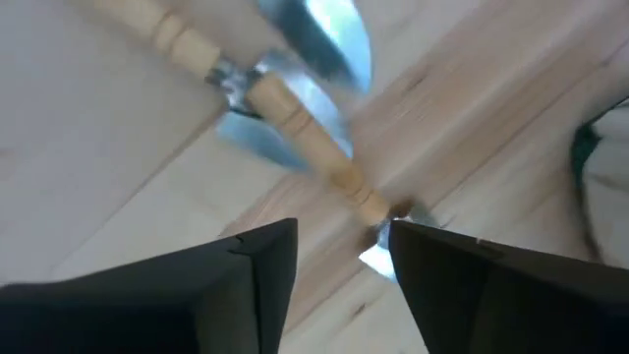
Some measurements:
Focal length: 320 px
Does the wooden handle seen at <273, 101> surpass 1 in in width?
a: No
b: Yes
a: No

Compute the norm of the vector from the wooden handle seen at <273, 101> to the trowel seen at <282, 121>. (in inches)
0.4 in

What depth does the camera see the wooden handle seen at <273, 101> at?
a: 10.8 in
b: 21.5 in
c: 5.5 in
c: 5.5 in

